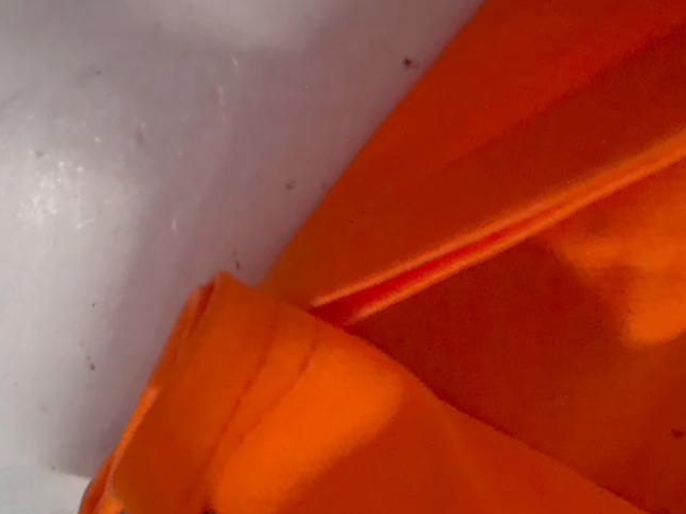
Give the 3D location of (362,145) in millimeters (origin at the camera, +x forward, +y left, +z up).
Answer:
(123, -2, 18)

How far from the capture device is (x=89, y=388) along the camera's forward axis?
0.147 metres

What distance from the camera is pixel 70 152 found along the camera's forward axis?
0.381 ft

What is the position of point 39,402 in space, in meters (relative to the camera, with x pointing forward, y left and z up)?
(0.148, 0.065, -0.029)

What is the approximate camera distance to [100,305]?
0.444 feet

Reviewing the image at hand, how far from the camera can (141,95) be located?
4.41 inches

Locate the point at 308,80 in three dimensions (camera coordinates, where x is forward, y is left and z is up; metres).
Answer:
(0.114, 0.006, 0.027)

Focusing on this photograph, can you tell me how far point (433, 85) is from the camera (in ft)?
0.375

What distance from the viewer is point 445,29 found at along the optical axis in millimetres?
113

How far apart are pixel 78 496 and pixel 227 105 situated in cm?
10.1

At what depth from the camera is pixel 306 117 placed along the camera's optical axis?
0.118m

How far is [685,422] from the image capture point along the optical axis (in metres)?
0.155

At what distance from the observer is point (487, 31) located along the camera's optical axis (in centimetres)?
11.0
